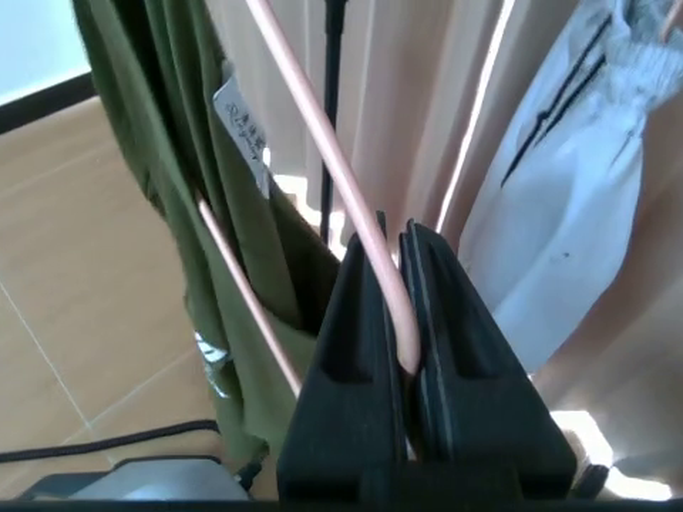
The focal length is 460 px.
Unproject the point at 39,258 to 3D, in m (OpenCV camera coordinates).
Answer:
(-0.808, 0.006, 1.271)

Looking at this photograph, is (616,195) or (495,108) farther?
(495,108)

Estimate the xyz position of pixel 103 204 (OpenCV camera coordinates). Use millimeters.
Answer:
(-692, -151, 1378)

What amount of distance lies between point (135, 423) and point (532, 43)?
1056 millimetres

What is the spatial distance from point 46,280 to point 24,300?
6.7cm

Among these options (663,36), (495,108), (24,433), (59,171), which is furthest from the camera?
(59,171)

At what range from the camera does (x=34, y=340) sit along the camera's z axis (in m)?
1.148

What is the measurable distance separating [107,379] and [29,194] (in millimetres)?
665

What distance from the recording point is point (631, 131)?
0.922 feet

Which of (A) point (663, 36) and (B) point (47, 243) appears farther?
(B) point (47, 243)

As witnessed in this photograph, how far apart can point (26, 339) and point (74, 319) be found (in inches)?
4.44

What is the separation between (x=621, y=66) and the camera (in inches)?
10.87

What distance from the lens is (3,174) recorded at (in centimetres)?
143.1

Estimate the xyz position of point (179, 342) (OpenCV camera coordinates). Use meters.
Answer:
(-0.391, 0.210, 1.144)

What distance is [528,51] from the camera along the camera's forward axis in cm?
59.5

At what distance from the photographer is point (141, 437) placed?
3.364ft

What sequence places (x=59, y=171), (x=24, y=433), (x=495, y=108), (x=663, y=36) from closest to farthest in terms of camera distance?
(x=663, y=36), (x=495, y=108), (x=24, y=433), (x=59, y=171)

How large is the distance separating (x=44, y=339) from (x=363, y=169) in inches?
34.31

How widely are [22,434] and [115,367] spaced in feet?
0.733

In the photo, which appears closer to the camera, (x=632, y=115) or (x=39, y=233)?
(x=632, y=115)

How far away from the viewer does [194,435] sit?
1.028 m

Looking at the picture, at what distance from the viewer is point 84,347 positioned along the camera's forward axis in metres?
1.135

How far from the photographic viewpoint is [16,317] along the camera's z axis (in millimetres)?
1179
